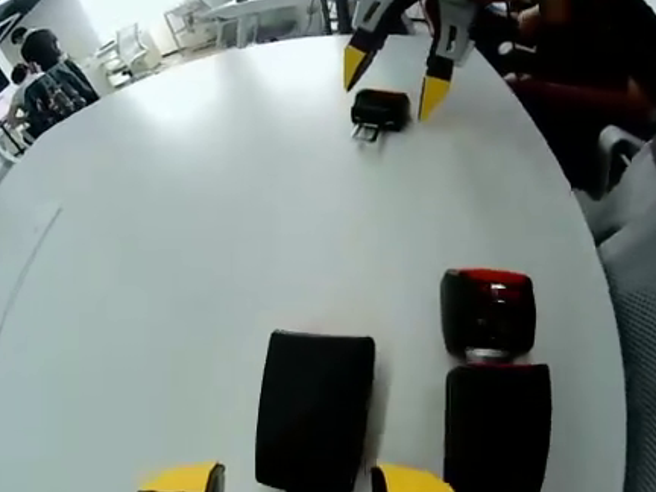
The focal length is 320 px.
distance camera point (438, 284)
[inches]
7.3
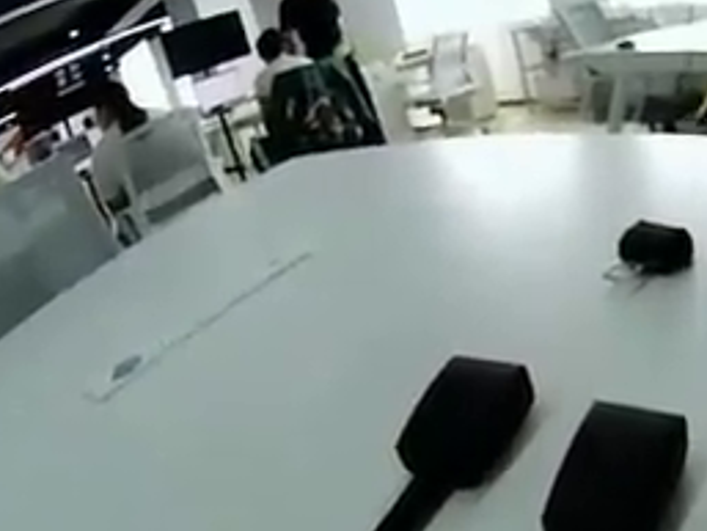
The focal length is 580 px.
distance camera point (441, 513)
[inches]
10.2
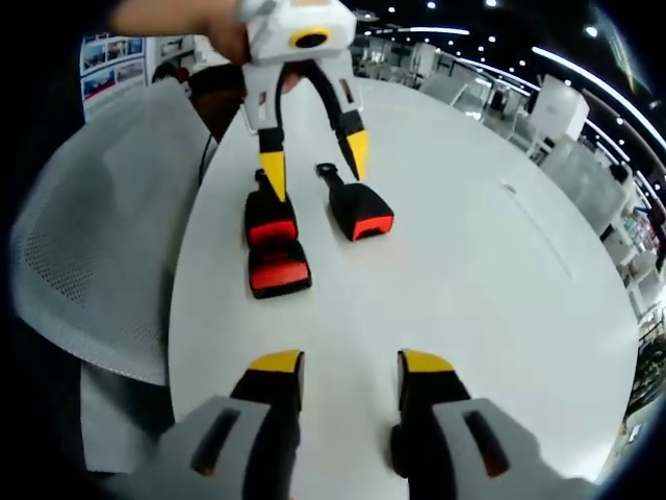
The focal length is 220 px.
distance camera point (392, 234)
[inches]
9.5
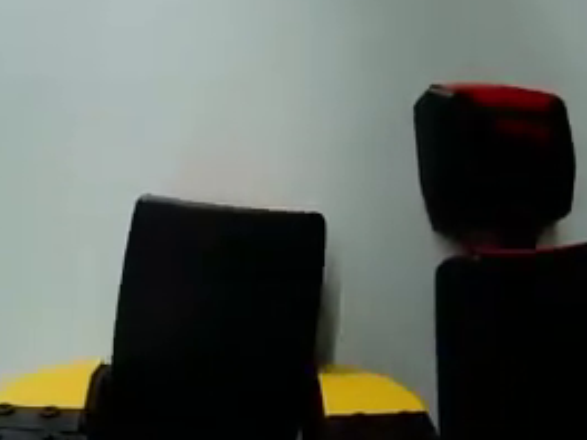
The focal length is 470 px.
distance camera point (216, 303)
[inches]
4.2
